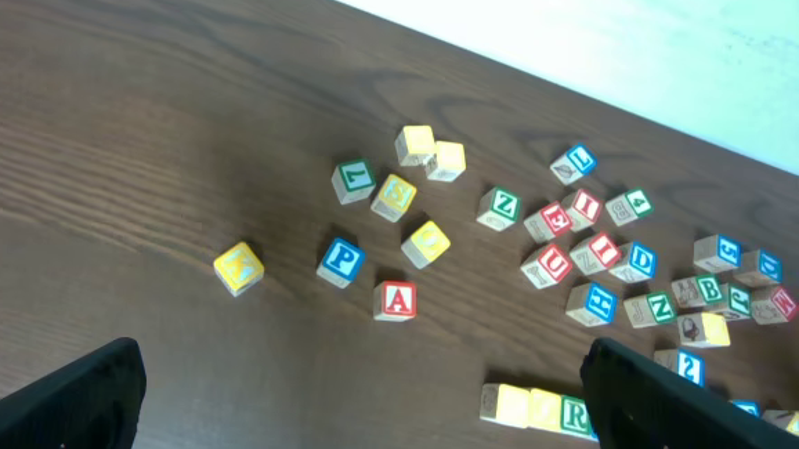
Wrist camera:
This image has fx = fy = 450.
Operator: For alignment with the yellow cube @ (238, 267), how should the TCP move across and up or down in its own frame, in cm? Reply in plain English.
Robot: To center the yellow cube @ (238, 267) on the tool axis, the gripper moves 9.8 centimeters to the left and 13.2 centimeters down.
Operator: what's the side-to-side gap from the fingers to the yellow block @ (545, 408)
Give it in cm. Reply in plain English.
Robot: 15.9 centimeters to the right.
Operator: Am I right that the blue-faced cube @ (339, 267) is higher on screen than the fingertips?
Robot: Yes.
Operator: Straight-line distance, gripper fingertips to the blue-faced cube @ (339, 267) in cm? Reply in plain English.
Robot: Approximately 28.9 centimeters.
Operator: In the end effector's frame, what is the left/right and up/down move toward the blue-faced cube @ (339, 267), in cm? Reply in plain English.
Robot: You'd move 1.7 centimeters to the left and 14.3 centimeters down.
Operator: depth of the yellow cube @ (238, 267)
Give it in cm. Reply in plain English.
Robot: Looks like 36.3 centimeters.
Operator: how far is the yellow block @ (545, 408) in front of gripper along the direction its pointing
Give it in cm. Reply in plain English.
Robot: 19.7 centimeters ahead.
